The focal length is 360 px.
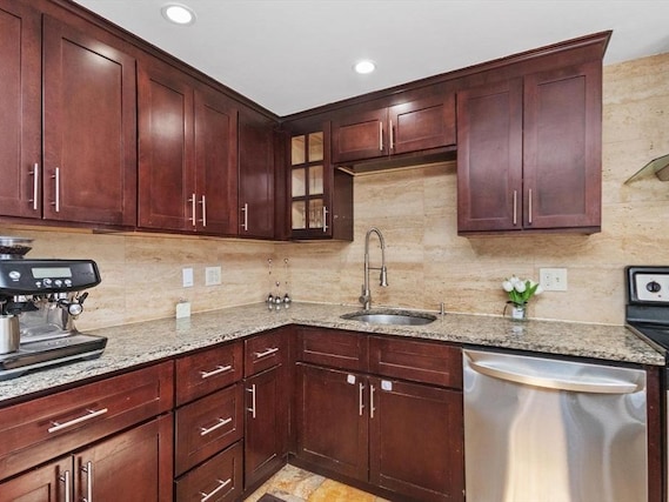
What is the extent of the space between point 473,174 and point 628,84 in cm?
93

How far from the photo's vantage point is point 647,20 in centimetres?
160

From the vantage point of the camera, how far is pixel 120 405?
1321 mm

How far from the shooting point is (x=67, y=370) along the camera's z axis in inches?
47.2

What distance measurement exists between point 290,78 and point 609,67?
5.78 ft

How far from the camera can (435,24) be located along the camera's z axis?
1.62 meters

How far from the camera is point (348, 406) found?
205cm

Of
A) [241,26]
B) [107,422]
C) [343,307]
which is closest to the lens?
[107,422]

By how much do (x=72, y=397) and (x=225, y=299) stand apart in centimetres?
143

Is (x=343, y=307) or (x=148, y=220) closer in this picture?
(x=148, y=220)

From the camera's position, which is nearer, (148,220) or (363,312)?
(148,220)

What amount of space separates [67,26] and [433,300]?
2.36m

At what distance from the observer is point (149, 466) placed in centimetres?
142

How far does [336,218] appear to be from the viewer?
8.33 feet

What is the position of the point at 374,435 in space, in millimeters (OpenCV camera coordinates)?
(217, 1009, 1970)

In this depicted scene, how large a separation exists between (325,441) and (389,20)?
7.32 ft

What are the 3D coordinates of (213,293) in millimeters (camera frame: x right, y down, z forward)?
(-851, 297, 2515)

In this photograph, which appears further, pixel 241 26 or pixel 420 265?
pixel 420 265

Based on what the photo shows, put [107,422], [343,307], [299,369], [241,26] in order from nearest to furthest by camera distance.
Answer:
[107,422], [241,26], [299,369], [343,307]

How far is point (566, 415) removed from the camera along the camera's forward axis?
1537 mm

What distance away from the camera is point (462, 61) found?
1.95 m

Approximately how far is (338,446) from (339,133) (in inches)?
77.0

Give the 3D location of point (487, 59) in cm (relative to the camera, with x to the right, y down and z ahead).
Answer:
(81, -102, 193)
